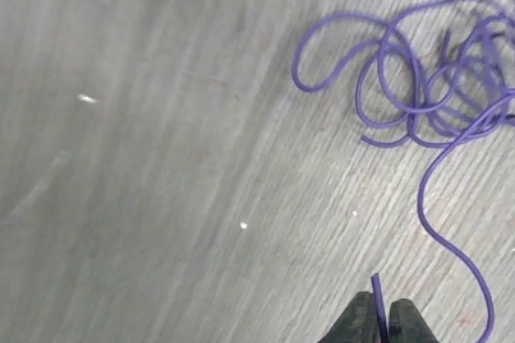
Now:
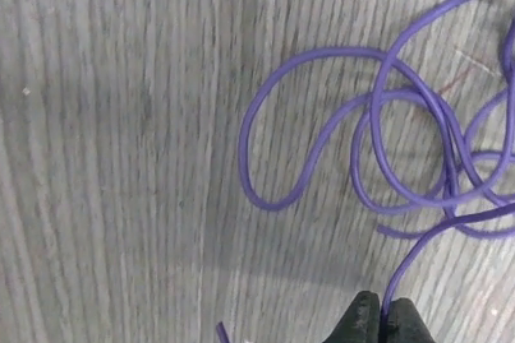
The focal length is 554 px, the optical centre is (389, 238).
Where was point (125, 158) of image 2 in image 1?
[212, 54]
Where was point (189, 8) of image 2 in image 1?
out of view
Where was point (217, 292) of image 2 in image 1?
[236, 173]
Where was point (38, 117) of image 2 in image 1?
[166, 12]
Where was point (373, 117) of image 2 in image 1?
[381, 57]
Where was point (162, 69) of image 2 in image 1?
[259, 1]
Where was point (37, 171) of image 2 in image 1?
[148, 49]
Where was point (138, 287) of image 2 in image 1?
[180, 156]
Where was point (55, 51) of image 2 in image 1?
out of view
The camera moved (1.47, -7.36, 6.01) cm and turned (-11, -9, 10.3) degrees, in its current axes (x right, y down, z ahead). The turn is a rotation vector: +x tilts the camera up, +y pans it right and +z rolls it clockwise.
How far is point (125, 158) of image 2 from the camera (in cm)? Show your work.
Same point in image 1: (212, 54)
Lens distortion: small
Without the rotation = (212, 54) rotated by (11, 9, -10.3) degrees = (253, -33)
Shift in y = -33 - 158 = -191 px
Pixels from centre = -33 - 238 = -271 px
Depth = (focal length × move down - pixels from centre × move ahead) / shift = (554 × (-7.36) - (-271) × 6.01) / (-191) = (-4077.44 - (-1628.71)) / (-191) = -2448.73 / (-191) = 12.8 cm
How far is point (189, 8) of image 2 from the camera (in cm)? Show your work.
Same point in image 1: out of view, so can't triangulate
Estimated depth ≈ 10.9 cm
